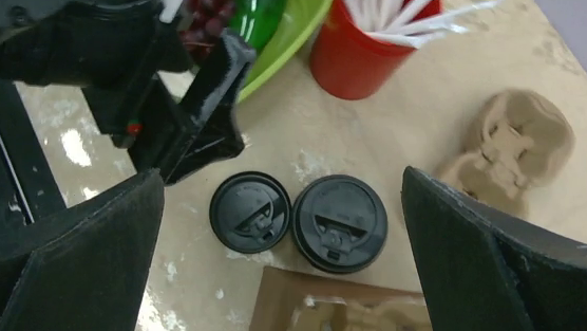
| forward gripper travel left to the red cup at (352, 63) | 26 centimetres |
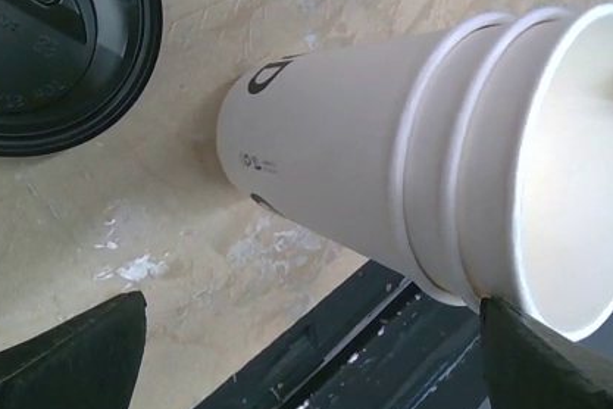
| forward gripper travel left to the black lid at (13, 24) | 9 centimetres |
